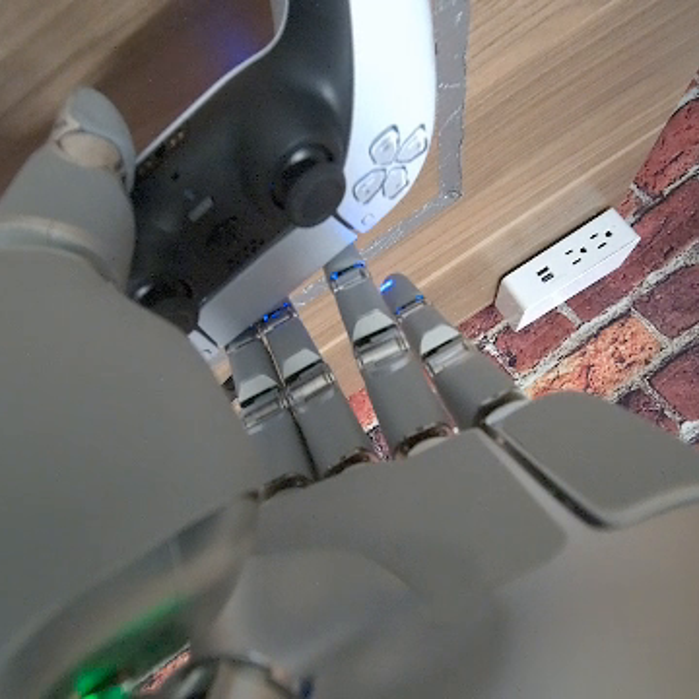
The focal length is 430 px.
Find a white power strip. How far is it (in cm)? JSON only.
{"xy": [587, 255], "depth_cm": 46.0}
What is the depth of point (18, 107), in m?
0.143
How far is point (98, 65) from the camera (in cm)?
14.4
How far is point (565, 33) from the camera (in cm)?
23.5
